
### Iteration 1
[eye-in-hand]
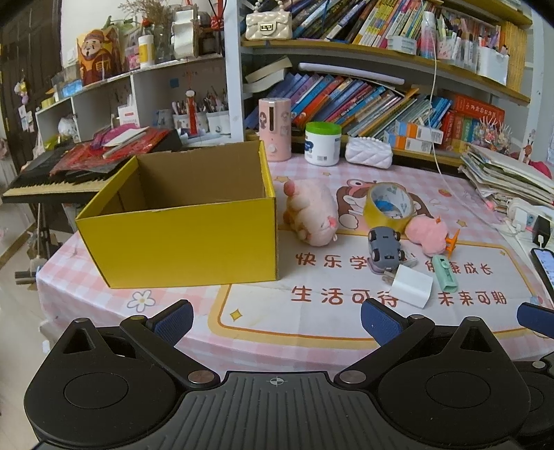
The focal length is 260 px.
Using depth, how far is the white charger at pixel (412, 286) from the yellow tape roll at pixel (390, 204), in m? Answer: 0.209 meters.
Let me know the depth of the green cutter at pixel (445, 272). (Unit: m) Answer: 0.308 meters.

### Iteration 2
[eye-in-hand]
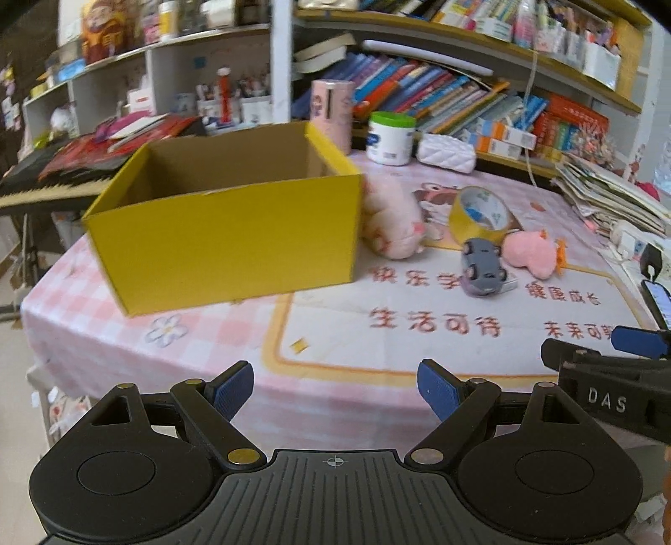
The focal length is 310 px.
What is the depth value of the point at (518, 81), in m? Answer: 0.594 meters.
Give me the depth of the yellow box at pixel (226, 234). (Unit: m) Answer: 0.244 meters.
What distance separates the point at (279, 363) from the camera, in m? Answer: 0.245 meters.

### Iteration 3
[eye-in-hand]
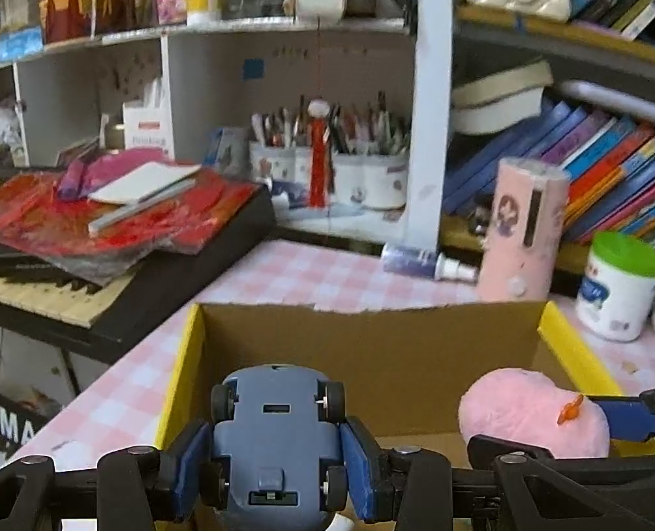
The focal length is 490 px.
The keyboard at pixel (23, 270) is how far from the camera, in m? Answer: 0.501 meters.
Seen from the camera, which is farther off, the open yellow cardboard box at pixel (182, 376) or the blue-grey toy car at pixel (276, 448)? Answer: The open yellow cardboard box.
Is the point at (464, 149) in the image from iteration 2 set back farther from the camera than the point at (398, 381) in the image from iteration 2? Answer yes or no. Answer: Yes.
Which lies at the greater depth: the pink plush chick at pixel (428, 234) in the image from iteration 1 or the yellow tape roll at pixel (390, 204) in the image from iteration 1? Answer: The yellow tape roll.

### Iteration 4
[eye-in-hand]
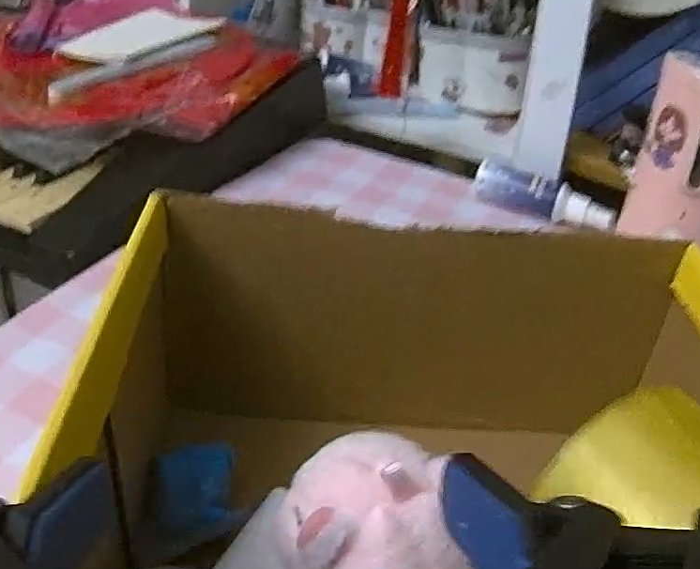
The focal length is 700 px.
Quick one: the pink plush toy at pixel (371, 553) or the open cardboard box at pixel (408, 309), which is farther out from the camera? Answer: The open cardboard box.
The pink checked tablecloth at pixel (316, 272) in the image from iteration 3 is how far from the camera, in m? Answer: 0.595 meters.
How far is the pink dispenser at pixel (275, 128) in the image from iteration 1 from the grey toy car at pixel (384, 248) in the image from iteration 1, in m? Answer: 0.425 meters.
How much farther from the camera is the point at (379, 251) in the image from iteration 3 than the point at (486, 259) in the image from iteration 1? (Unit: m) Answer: 0.340 meters.
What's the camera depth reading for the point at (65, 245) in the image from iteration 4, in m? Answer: 0.435 meters.
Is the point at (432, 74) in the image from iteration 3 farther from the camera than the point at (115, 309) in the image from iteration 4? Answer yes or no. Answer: Yes.
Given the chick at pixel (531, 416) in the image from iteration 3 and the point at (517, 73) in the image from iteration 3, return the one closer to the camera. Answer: The chick at pixel (531, 416) in the image from iteration 3.
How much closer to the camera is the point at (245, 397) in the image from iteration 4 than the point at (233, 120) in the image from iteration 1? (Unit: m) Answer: 0.359 meters.
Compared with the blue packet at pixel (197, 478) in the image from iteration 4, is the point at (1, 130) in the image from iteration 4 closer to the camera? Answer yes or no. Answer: No.
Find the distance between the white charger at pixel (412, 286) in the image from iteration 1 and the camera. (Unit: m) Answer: 0.276 meters.
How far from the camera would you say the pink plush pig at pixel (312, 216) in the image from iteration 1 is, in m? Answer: 0.351 meters.
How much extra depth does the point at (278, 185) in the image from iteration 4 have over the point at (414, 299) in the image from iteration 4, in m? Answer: 0.269 meters.
